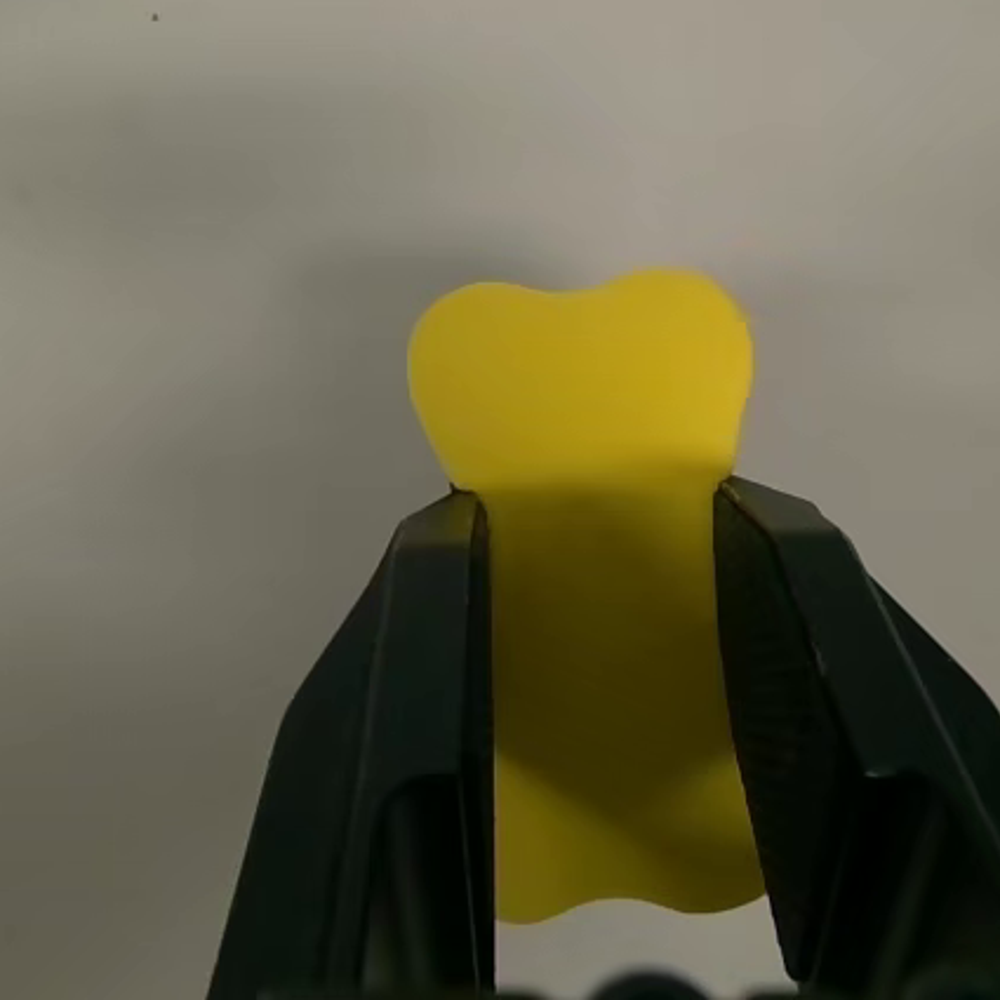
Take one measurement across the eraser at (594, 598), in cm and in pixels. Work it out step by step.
Real size ≈ 6.0 cm
Edge pixels: (575, 290), (613, 898)
Size in pixels = √((613 - 575)² + (898 - 290)²) = 609 px
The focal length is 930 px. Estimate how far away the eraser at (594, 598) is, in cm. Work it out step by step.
Distance = focal length × real size / size in pixels = 930 × 6.0 / 609 = 9.2 cm
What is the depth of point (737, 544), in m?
0.09
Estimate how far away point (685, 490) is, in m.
0.09
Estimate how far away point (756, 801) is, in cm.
7.9
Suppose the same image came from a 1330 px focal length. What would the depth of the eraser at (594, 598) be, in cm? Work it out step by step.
Distance = focal length × real size / size in pixels = 1330 × 6.0 / 609 = 13.1 cm
